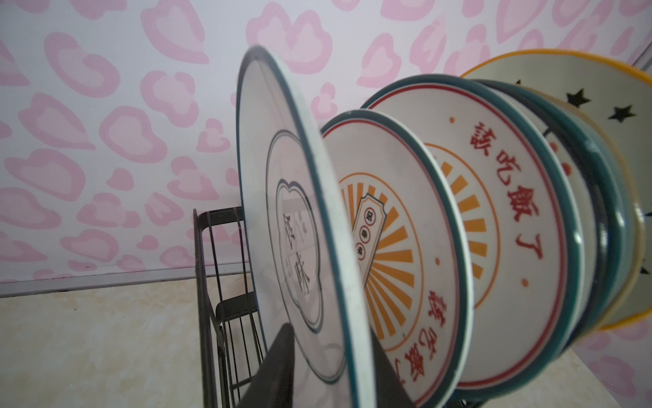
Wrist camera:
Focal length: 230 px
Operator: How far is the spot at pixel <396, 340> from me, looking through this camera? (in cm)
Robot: 13.0 cm.
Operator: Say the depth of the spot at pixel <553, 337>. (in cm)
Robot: 9.6 cm.
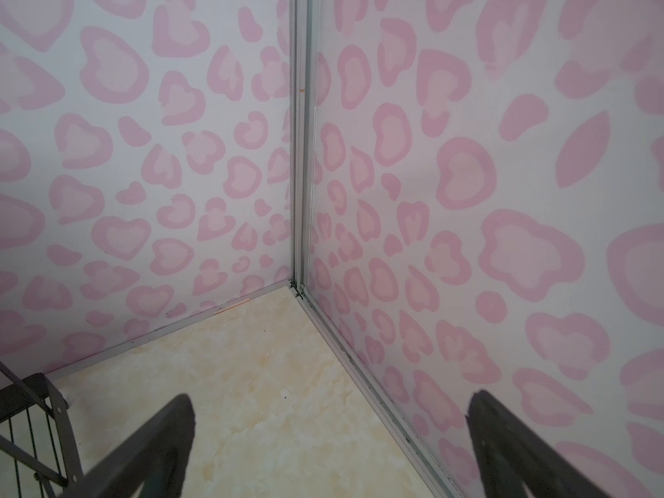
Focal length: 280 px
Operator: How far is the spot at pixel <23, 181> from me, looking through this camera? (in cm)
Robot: 33.3 cm.
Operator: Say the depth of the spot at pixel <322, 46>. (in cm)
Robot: 41.1 cm.
